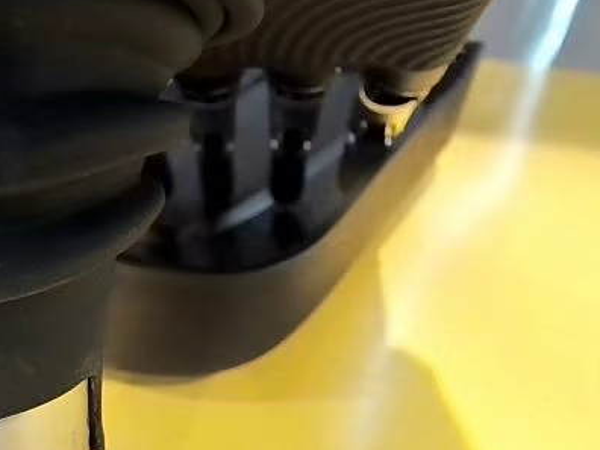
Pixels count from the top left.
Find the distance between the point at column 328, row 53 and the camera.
10.2 centimetres from the camera.
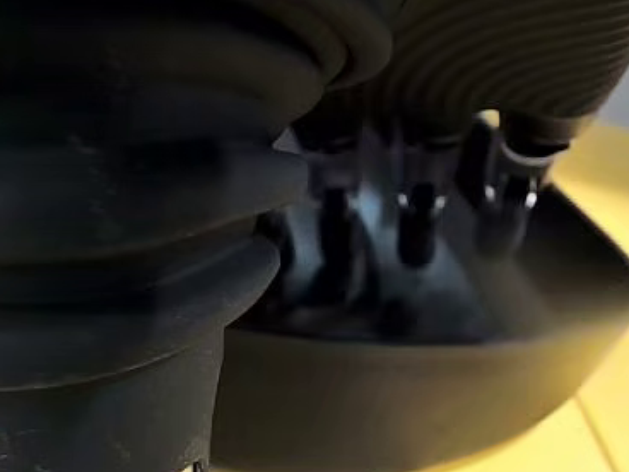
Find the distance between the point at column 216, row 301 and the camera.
6.6 centimetres from the camera.
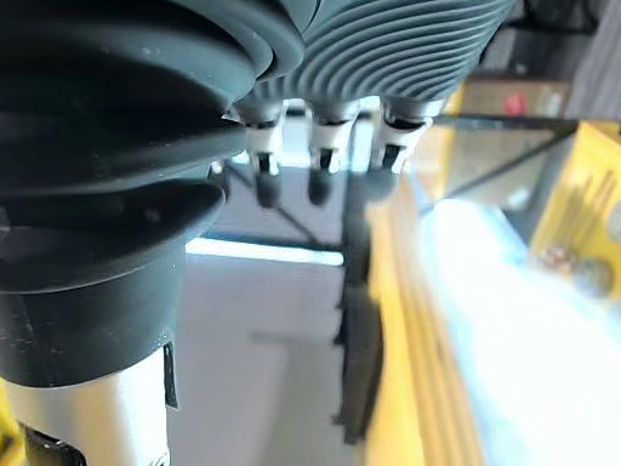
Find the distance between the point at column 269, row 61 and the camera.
7.0 centimetres from the camera.
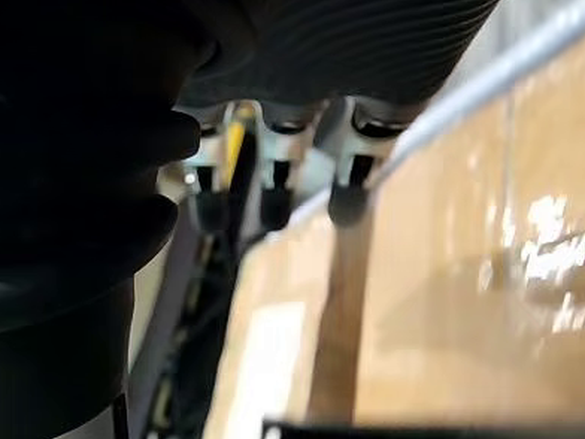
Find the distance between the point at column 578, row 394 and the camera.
15.2 centimetres from the camera.
